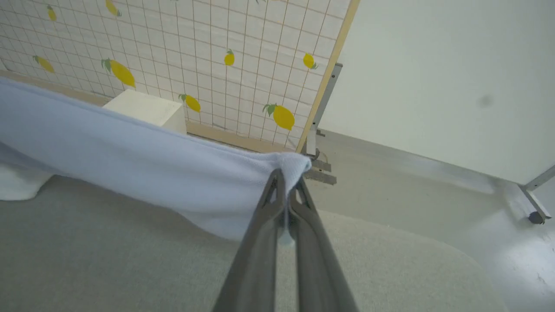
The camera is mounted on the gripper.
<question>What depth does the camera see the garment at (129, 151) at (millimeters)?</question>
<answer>Roughly 161 mm.</answer>
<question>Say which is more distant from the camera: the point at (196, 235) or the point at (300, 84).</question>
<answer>The point at (300, 84).</answer>
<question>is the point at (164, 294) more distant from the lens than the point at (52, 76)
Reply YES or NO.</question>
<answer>NO.</answer>
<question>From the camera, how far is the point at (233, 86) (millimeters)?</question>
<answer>Roughly 701 mm.</answer>
